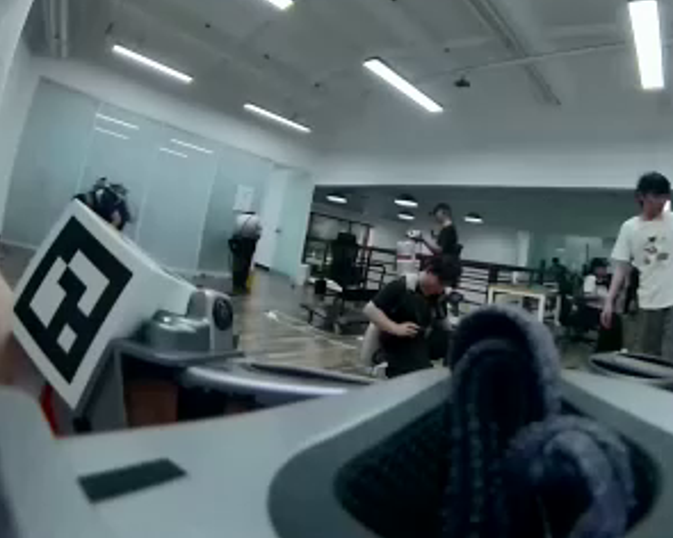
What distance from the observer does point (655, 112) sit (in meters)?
2.614

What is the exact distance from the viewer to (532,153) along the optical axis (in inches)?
159.30

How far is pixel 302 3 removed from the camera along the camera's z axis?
3775 mm

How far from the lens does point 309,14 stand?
3.979m

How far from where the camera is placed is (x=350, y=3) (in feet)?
11.463

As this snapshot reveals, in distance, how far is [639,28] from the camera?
1361 millimetres

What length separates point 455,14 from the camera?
3.040 meters

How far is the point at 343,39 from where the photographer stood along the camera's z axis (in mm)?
4299

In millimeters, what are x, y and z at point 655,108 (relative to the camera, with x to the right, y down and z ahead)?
(3677, -1897, 2604)

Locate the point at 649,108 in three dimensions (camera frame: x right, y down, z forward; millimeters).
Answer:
(3623, -1914, 2674)

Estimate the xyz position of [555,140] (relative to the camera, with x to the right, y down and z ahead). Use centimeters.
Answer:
(283.7, -172.1, 376.5)

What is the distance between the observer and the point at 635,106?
110.79 inches
